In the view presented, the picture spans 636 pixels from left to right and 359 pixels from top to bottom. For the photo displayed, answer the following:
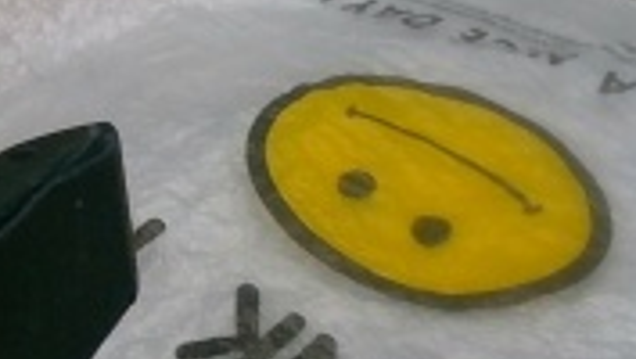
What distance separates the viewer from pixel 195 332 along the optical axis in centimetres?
21.0

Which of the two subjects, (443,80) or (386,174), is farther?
(443,80)

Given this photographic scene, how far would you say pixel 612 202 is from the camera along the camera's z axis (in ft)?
0.753

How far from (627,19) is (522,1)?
4.7 centimetres

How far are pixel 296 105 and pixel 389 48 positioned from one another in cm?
5.0

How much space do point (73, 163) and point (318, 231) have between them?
154 mm

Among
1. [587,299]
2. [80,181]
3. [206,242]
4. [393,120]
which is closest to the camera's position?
[80,181]

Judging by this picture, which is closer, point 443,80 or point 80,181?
point 80,181

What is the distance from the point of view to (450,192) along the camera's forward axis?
239mm

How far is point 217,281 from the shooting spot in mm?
221

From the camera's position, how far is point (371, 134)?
0.262 metres

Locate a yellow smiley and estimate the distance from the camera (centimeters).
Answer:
(425,188), 24.0 centimeters

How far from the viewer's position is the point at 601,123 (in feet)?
0.844

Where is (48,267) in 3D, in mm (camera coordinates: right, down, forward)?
(-24, 8, 76)

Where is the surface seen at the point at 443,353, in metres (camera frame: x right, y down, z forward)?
(0.032, 0.044, 0.196)

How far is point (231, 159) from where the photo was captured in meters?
0.259

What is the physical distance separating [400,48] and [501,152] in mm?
72

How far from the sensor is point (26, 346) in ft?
0.243
